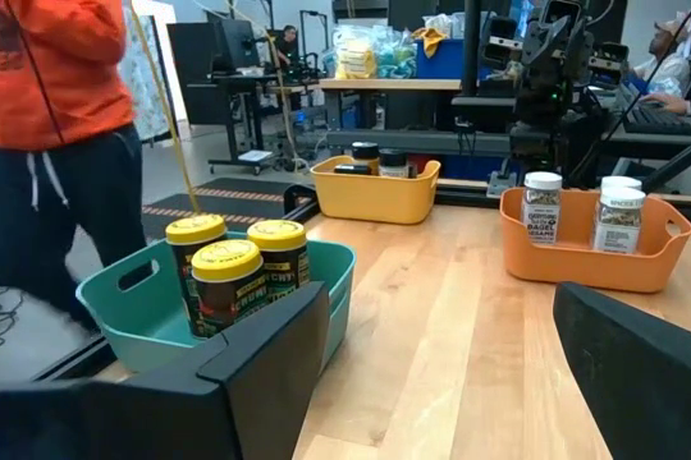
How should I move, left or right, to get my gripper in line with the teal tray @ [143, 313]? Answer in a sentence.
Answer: Measured against the claw, the teal tray @ [143, 313] lies left.
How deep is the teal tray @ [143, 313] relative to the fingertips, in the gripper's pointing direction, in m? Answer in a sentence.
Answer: The teal tray @ [143, 313] lies ahead of the gripper tips, along the gripper axis, by 0.237 metres.
